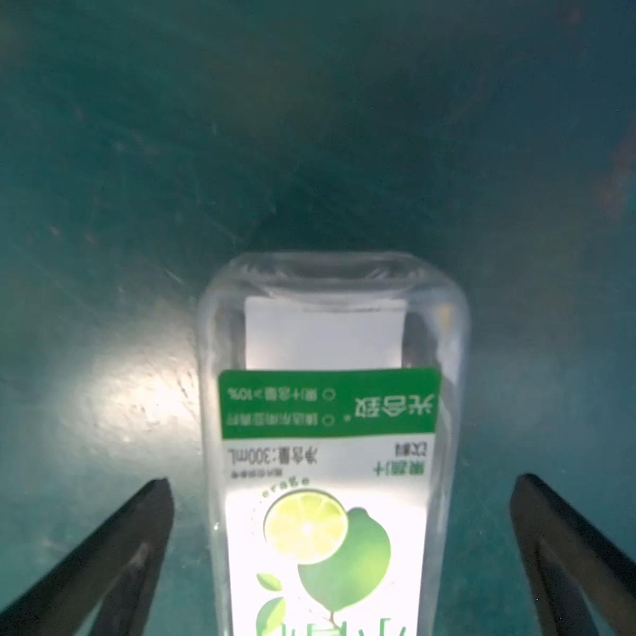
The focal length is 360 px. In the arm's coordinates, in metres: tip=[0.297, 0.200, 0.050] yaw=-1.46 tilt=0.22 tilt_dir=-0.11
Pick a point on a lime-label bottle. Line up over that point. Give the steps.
Lime-label bottle: at (331, 440)
Spot straight below the gripper: (329, 496)
Gap right in the picture: about 0.001 m
Gap up in the picture: about 0.018 m
Picture right, in the arm's axes = (cos(yaw), sin(yaw)) = (cos(-1.46), sin(-1.46)) = (0.111, -0.994)
Picture up, in the arm's axes = (-sin(yaw), cos(yaw)) = (0.994, 0.111)
Move = gap right * picture right + gap up * picture up = 0.001 * (0.111, -0.994) + 0.018 * (0.994, 0.111) = (0.018, 0.001) m
Goal = tip + move = (0.297, 0.200) + (0.018, 0.001) = (0.315, 0.201) m
Length of the move = sqrt(0.018^2 + 0.001^2) = 0.018 m
Lined up already (within 0.02 m)? 0.018 < 0.02, so yes
